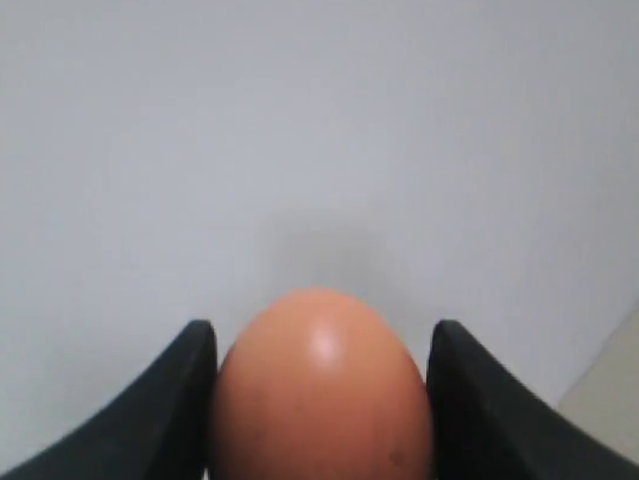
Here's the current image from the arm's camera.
What's the 3D distance the smooth oval brown egg at [321, 421] to point [473, 379]? -> Approximately 25 mm.
For this image, is point [371, 348] less than 44 mm away from the camera? Reply YES or NO. -> NO.
Depth reading at point [112, 454]? -> Approximately 72 mm.
What's the depth to the smooth oval brown egg at [321, 421]? -> Approximately 96 mm.
At what distance from the camera does point [301, 422] appear? -> Approximately 97 mm.
